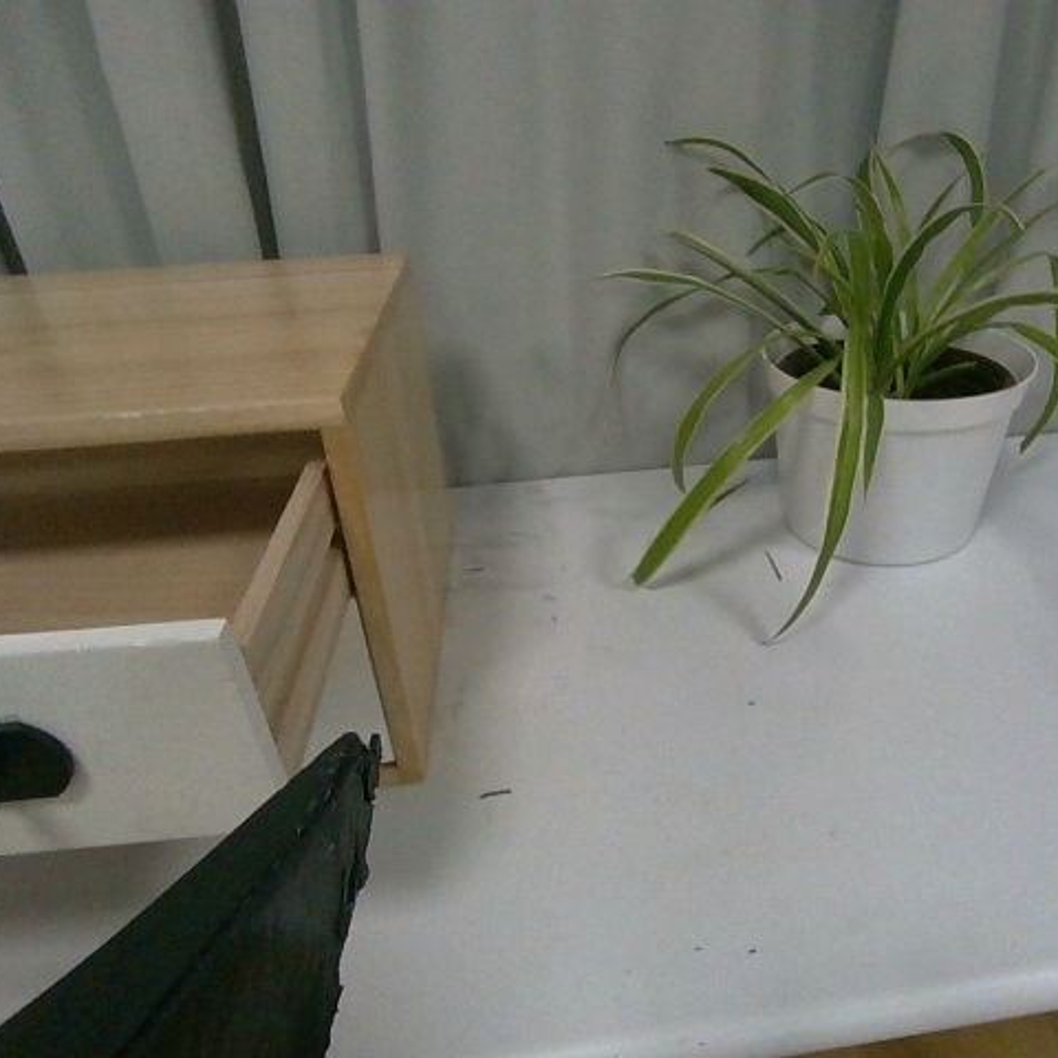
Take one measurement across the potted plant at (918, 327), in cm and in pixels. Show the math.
True span: about 29.3 cm
Edge pixels: (914, 138), (925, 559)
Span in the image = sqrt((925 - 914)^2 + (559 - 138)^2) = 421 px
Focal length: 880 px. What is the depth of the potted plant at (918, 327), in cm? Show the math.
Depth = focal length * true span / span in the image = 880 * 29.3 / 421 = 61.2 cm
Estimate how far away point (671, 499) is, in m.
0.708
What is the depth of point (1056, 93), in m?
0.603
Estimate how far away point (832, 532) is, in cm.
51.4
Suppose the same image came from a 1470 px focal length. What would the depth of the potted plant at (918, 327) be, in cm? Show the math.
Depth = focal length * true span / span in the image = 1470 * 29.3 / 421 = 102.3 cm
